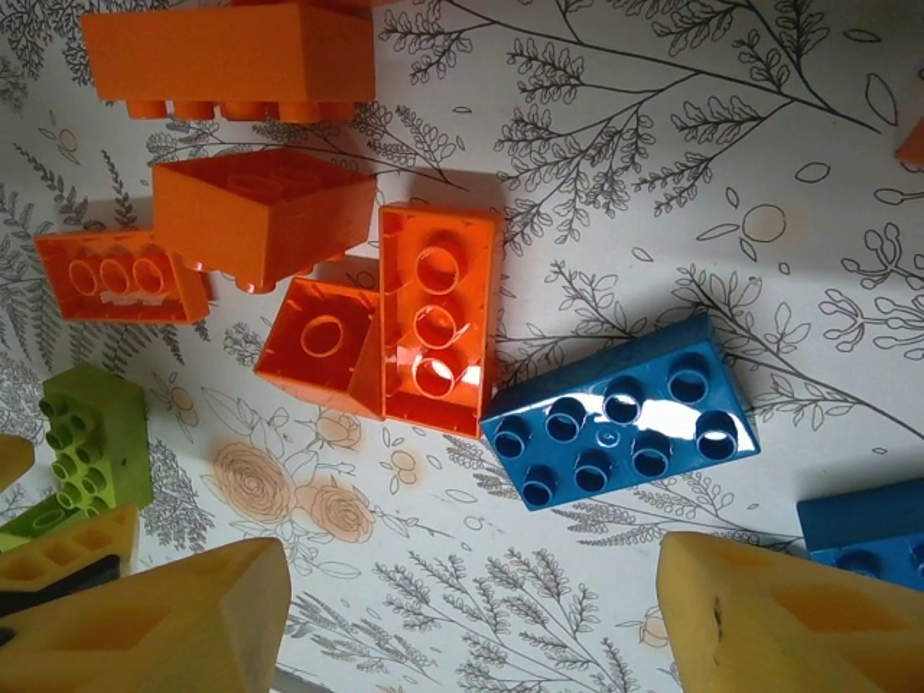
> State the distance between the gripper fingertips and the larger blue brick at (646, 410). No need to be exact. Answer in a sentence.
The larger blue brick at (646, 410) sits 6 centimetres from the gripper's fingertips.
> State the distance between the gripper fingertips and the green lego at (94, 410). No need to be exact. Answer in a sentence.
The green lego at (94, 410) sits 19 centimetres from the gripper's fingertips.
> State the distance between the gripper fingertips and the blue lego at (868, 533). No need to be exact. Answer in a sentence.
The blue lego at (868, 533) sits 10 centimetres from the gripper's fingertips.
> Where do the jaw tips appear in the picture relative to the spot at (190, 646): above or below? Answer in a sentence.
In the picture, the jaw tips are above the spot at (190, 646).
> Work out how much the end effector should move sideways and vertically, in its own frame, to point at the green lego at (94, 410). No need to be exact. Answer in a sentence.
The sideways and vertical offset from the gripper's axis to the green lego at (94, 410) is 14 centimetres to the left and 4 centimetres down.
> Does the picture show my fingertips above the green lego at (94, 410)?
No.
